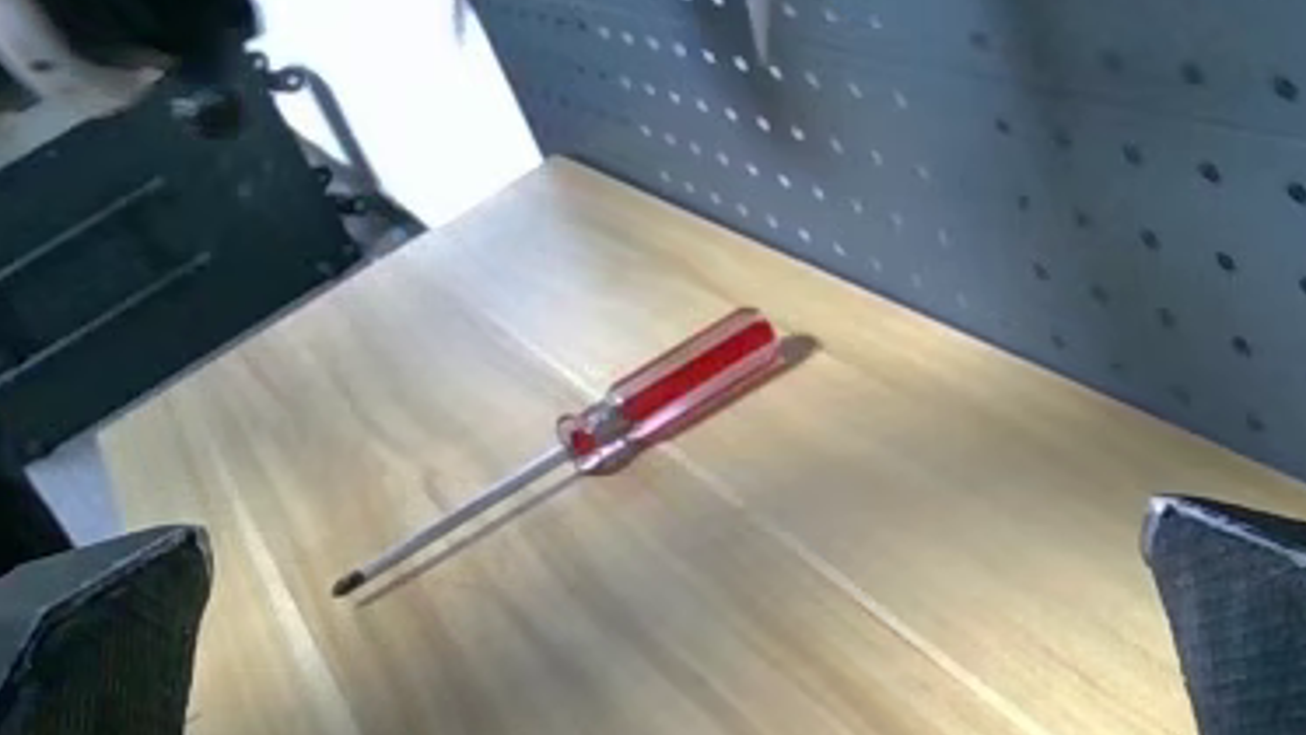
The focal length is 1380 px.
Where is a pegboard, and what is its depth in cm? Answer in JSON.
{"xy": [1241, 64], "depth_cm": 28.9}
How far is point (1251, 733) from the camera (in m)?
0.09
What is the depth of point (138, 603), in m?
0.09
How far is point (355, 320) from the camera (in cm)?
68.3
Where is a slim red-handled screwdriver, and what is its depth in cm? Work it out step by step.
Location: (740, 344)
Edge pixels: (347, 594), (771, 328)
Size in the image = √((771 − 347)² + (594 − 328)²) = 501 px
Physical size ≈ 17.6 cm
Distance from the camera = focal length × physical size / size in the image = 1380 × 17.6 / 501 = 48.5 cm
